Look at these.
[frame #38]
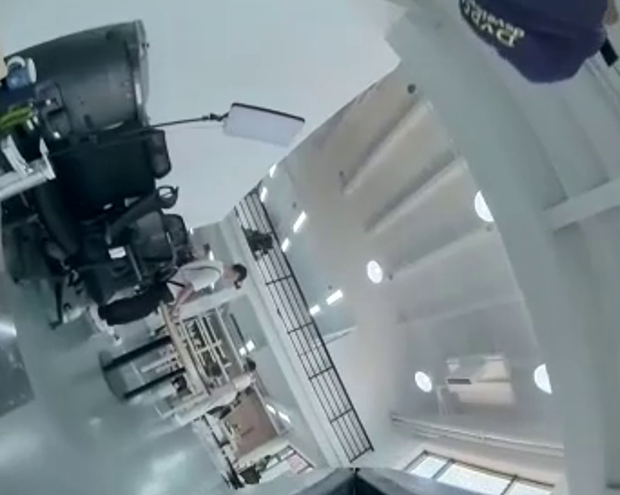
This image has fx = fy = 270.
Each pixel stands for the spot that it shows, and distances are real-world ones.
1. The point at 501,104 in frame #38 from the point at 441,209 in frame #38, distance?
The segment joining the point at 501,104 in frame #38 and the point at 441,209 in frame #38 has a length of 4.97 m.
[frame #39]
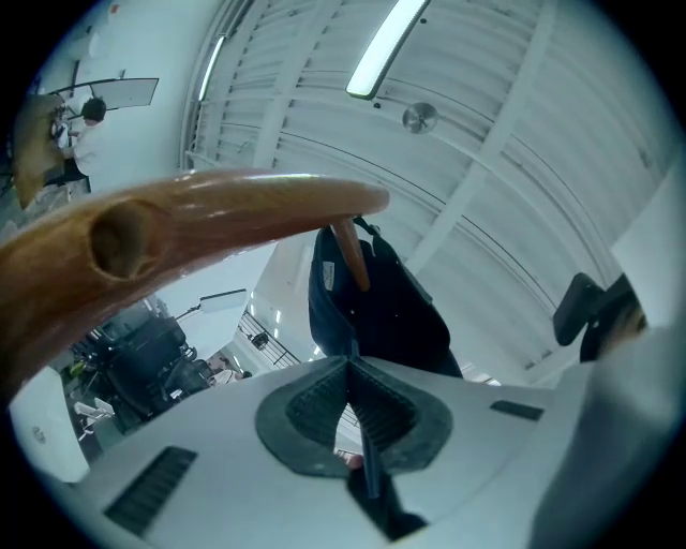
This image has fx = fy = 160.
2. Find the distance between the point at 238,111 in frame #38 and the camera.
From the lens, the point at 238,111 in frame #38 is about 1.52 m away.
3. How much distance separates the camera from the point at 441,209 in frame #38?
From the lens, the point at 441,209 in frame #38 is about 5.95 m away.
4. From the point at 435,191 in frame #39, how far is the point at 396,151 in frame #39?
As the crow flies, the point at 435,191 in frame #39 to the point at 396,151 in frame #39 is 0.45 m.
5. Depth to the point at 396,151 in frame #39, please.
In camera coordinates, the point at 396,151 in frame #39 has a depth of 1.08 m.
